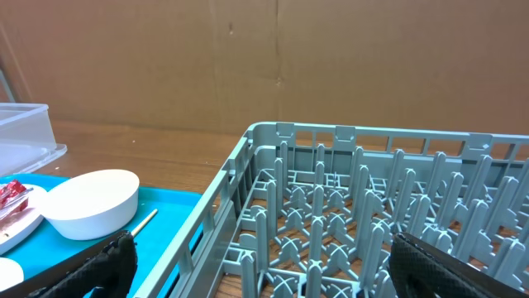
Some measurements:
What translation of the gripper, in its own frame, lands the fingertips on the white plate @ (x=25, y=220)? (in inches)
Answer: The hand-frame displacement from the fingertips to the white plate @ (x=25, y=220) is 13.2 in to the left, 7.0 in down and 8.8 in forward.
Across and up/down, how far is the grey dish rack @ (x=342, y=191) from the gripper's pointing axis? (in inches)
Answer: Go 4.8 in to the right and 6.3 in down.
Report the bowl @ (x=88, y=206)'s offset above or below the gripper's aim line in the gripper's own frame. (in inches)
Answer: The up/down move of the end effector in its own frame that lines it up with the bowl @ (x=88, y=206) is 6.9 in down.
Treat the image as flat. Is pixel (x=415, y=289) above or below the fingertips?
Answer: In the image, pixel (x=415, y=289) is below the fingertips.
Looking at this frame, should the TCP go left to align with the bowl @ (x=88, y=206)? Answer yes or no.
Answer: yes
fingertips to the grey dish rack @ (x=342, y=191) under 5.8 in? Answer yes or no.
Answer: no
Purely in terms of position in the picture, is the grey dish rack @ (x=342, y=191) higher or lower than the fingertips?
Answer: In the picture, the grey dish rack @ (x=342, y=191) appears higher than the fingertips.
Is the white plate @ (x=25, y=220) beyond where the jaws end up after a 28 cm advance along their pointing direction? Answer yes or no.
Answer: no
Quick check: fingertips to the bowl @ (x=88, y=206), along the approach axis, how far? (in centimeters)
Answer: Approx. 25.4 cm.
